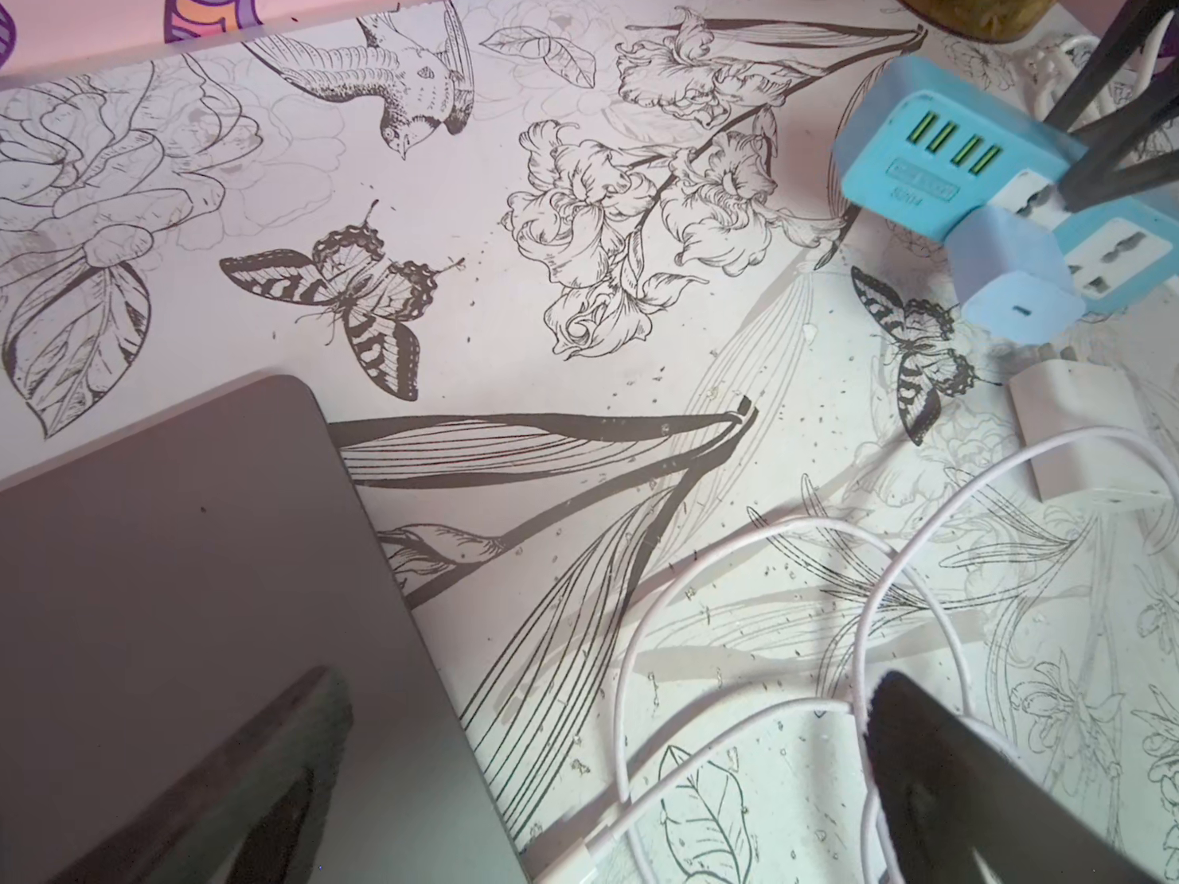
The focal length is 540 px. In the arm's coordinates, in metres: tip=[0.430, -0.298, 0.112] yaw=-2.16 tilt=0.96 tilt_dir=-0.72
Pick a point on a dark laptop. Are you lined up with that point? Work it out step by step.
Dark laptop: at (119, 574)
Where the gripper would land if lowered straight down: (557, 696)
Offset right in the image ≈ -0.135 m
Offset up in the image ≈ 0.030 m
Image right, in the arm's axes = (cos(yaw), sin(yaw)) = (cos(-2.16), sin(-2.16)) = (-0.556, -0.831)
Image up, in the arm's axes = (-sin(yaw), cos(yaw)) = (0.831, -0.556)
Move = offset right × image right + offset up × image up = -0.135 × (-0.556, -0.831) + 0.030 × (0.831, -0.556) = (0.100, 0.096) m
New position = tip + move = (0.430, -0.298) + (0.100, 0.096) = (0.530, -0.202) m
Distance to move = √(0.100² + 0.096²) = 0.139 m
Lined up (within 0.02 m)? 0.139 ≥ 0.02, so no
